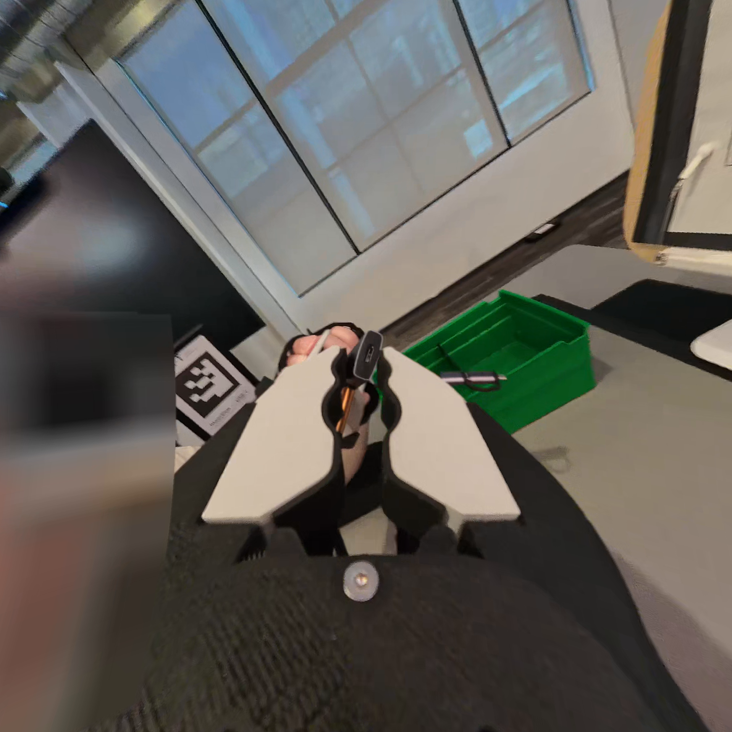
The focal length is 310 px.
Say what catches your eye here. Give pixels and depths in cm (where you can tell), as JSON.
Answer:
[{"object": "green bin", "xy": [555, 328], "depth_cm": 42.7}, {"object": "marker card", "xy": [206, 384], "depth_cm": 95.3}, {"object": "gold plug", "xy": [346, 408]}, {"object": "black monitor", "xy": [99, 237], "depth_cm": 130.7}, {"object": "grey table", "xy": [614, 495], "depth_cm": 30.1}]

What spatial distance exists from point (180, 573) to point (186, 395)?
1003mm

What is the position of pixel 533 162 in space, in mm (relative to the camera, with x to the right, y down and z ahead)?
(1433, -1739, 2627)

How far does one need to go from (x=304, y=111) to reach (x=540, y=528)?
10.348 feet

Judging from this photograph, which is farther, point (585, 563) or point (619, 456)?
point (619, 456)

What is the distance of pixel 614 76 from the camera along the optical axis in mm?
2416

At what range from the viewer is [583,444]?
358 millimetres

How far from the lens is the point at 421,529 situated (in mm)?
71

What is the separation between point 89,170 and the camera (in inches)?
47.64

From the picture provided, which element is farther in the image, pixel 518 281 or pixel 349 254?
pixel 349 254

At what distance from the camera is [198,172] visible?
97.75 inches

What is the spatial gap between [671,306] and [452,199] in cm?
266.6

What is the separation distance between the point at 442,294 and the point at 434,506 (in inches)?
122.92

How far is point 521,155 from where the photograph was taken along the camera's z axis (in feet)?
8.521

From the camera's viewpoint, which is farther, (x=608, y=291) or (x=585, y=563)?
(x=608, y=291)

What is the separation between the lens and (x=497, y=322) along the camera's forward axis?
0.558m

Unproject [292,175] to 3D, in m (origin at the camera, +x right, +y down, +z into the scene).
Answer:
(-0.618, -1.600, 2.588)

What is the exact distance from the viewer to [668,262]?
304mm
